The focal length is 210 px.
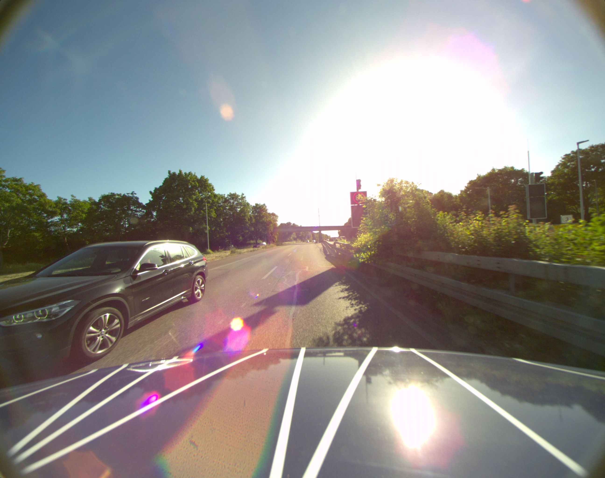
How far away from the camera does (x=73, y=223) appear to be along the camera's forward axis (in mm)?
35942

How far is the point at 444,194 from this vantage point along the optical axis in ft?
219

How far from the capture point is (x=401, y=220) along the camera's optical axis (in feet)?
21.0

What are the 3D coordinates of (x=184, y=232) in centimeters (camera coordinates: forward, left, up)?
(4448, 2493, 183)

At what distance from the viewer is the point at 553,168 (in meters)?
50.9

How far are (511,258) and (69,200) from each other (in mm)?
56176

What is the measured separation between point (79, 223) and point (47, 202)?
29.0ft

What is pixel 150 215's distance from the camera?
42428mm

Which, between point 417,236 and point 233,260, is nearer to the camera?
point 417,236

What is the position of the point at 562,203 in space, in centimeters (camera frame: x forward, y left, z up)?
(5062, -6176, 908)

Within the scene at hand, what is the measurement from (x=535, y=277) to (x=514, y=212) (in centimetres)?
7150

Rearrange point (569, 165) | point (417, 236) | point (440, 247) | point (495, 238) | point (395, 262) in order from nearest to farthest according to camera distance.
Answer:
point (495, 238) < point (440, 247) < point (417, 236) < point (395, 262) < point (569, 165)

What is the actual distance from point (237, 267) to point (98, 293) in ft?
34.6

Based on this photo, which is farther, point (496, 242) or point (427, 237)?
point (427, 237)

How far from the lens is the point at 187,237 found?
44.3 meters

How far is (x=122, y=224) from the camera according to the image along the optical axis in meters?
32.4

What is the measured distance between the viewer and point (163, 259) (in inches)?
175

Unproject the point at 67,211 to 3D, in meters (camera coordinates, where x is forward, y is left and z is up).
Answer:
(36.29, 40.35, 5.18)

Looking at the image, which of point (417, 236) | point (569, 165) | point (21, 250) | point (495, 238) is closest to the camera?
point (495, 238)

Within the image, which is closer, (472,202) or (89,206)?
(89,206)

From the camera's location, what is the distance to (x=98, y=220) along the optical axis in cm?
3193

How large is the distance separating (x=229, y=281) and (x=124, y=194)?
134ft

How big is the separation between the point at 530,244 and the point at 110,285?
6379mm
